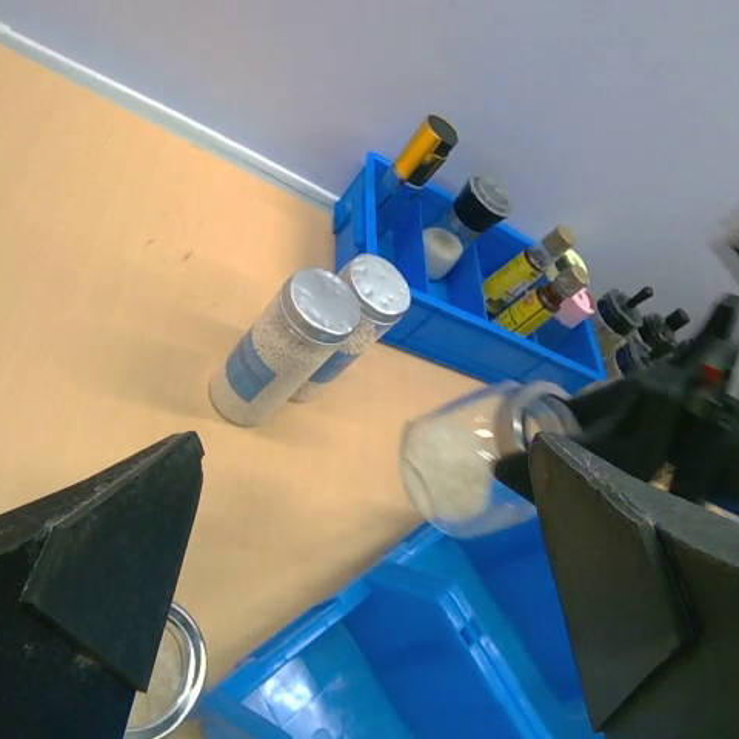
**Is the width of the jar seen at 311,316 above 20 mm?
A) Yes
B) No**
A

